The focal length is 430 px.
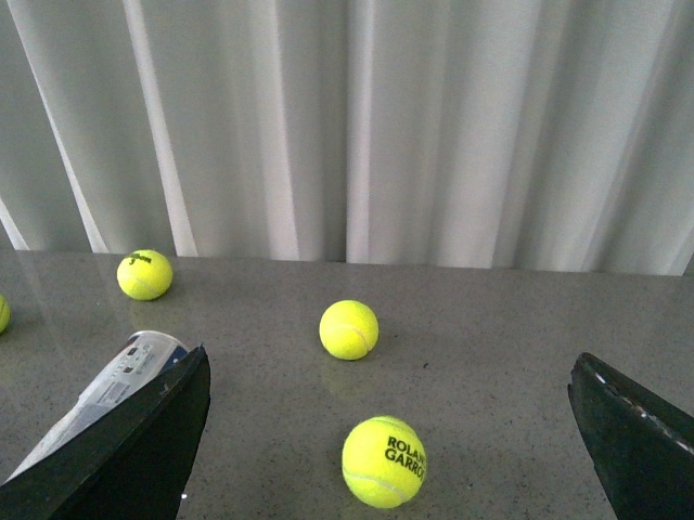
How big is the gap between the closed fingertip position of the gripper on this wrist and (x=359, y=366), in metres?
0.400

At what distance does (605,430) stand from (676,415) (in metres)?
0.014

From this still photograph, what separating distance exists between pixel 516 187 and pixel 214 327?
472mm

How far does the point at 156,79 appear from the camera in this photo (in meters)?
0.544

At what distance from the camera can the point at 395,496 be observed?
0.319m

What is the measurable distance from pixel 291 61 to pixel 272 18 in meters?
0.050

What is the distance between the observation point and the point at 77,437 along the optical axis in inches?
2.74

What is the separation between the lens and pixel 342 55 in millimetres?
564

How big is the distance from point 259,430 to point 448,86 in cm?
48.0

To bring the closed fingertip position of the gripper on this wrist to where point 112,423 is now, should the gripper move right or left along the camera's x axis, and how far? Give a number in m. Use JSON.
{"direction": "left", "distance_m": 0.048}

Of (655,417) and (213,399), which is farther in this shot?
(213,399)

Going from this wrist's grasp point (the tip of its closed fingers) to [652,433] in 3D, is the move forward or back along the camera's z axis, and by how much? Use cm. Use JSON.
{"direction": "back", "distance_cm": 2.5}

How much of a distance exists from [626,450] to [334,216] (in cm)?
62.3

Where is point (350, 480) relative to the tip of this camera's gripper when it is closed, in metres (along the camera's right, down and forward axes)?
(-0.005, 0.143, 0.230)

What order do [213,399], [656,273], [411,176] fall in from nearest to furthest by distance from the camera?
[213,399], [411,176], [656,273]

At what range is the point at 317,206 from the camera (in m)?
0.662

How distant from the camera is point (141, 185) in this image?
0.682 m

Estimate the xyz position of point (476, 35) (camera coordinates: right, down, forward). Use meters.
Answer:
(0.158, -0.283, 0.526)

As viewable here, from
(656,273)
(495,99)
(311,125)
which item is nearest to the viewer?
(495,99)

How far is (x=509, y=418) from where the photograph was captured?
16.84 inches

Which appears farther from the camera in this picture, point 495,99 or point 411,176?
point 411,176

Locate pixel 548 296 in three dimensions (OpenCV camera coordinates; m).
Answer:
(0.291, 0.045, 0.623)

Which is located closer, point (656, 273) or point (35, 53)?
point (35, 53)

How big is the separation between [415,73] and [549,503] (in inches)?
19.55

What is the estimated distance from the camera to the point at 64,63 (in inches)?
21.82

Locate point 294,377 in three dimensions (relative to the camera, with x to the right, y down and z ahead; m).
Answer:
(-0.058, 0.124, 0.475)

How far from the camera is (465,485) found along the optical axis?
1.197ft
